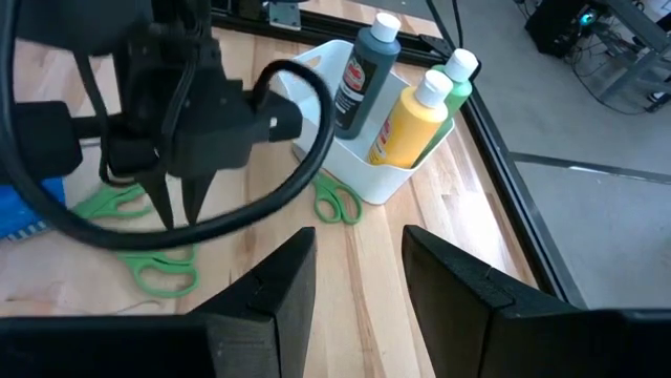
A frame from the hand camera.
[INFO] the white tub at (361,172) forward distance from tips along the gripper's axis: 26.9 cm
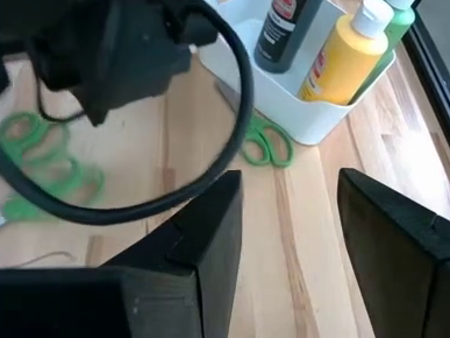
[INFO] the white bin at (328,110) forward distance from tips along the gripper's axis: 24.8 cm
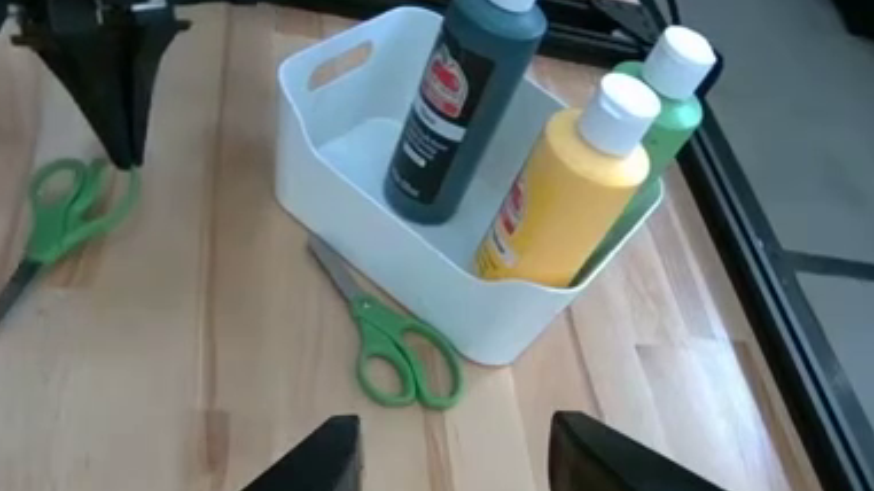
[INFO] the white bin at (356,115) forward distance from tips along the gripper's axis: 40.3 cm
